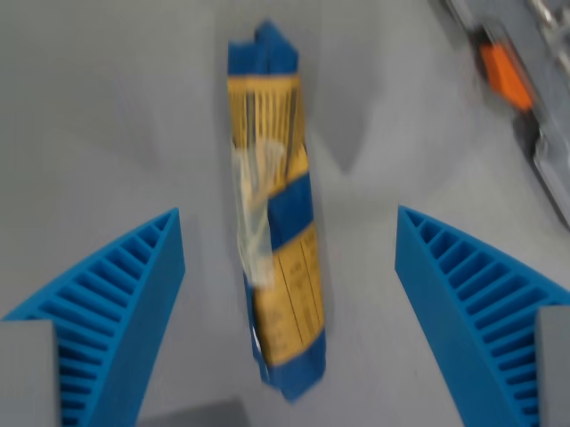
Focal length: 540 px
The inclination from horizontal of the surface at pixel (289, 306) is 40 degrees.
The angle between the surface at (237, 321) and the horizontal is 0 degrees.
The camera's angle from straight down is 21 degrees.
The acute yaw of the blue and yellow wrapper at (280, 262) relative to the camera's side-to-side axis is 85 degrees.
